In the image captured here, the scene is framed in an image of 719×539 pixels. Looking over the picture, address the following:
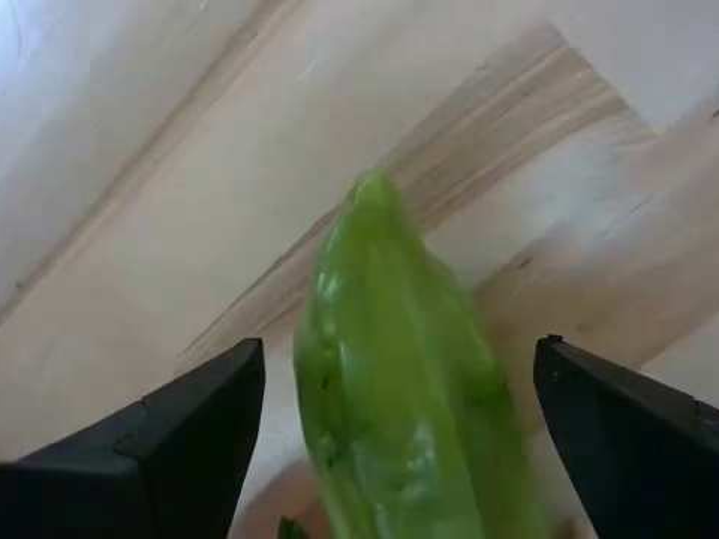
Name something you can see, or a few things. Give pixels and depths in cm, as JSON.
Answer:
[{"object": "green cucumber", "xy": [390, 404], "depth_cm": 9.3}]

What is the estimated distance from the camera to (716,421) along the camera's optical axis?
67 millimetres

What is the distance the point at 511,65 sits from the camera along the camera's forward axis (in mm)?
125

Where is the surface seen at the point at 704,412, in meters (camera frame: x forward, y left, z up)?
(0.070, -0.050, -0.021)

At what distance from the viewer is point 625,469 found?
0.250ft

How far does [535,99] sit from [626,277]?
0.169ft

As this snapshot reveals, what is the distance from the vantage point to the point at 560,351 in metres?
0.10

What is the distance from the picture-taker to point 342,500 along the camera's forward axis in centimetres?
10.4

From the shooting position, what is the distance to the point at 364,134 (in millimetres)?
135

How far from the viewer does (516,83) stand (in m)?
0.12

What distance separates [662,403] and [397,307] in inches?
1.83

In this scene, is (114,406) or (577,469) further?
(114,406)

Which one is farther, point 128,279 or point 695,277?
point 128,279

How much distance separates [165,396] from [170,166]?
9.4 cm

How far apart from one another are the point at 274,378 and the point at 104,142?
92 millimetres

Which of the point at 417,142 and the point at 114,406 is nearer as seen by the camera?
the point at 417,142

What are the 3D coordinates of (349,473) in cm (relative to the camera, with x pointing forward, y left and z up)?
(10.0, 0.2, -4.2)

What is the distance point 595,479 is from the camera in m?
0.08
